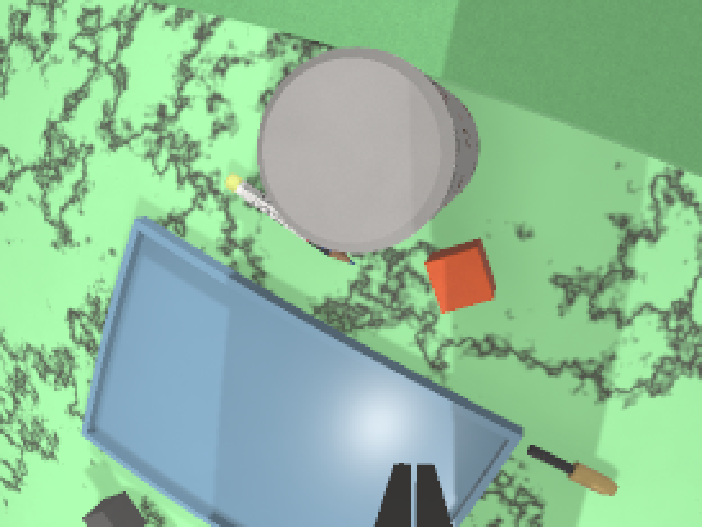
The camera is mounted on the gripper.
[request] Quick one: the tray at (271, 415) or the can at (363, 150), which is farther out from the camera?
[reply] tray
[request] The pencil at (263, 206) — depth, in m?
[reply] 0.310
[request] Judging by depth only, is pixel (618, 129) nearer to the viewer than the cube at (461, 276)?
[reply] nope
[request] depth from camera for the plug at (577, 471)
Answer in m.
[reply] 0.289
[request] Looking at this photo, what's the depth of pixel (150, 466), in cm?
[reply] 38.7
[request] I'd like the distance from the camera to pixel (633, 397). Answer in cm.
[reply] 28.2
